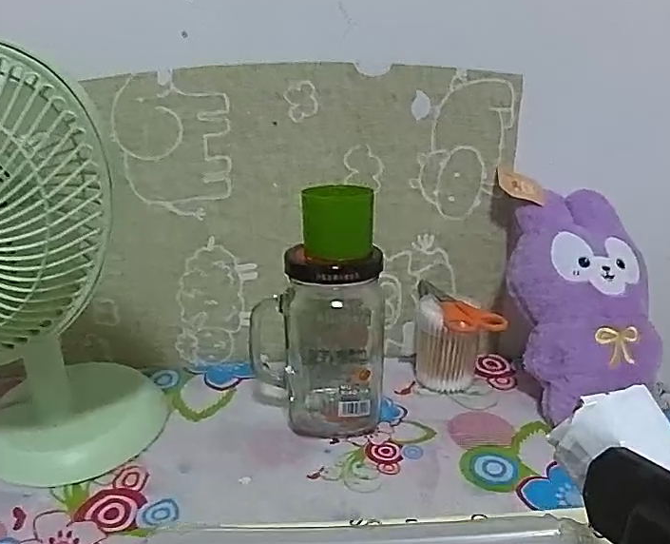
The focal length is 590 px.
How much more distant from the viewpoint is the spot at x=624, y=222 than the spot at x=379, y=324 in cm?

The depth of the spot at x=624, y=222 exceeds that of the spot at x=379, y=324 by 13.0 cm.

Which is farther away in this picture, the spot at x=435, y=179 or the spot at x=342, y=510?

Checking the spot at x=435, y=179 against the spot at x=342, y=510, the farther from the camera turns out to be the spot at x=435, y=179.

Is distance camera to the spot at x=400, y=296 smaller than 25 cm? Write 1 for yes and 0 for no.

0

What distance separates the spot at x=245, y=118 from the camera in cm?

In camera coordinates, the spot at x=245, y=118 has a depth of 50.3 cm.

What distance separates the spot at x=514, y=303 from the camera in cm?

In camera coordinates, the spot at x=514, y=303 has a depth of 50.3 cm.

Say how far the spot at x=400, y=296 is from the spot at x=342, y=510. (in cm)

The spot at x=400, y=296 and the spot at x=342, y=510 sit about 25.1 cm from each other.

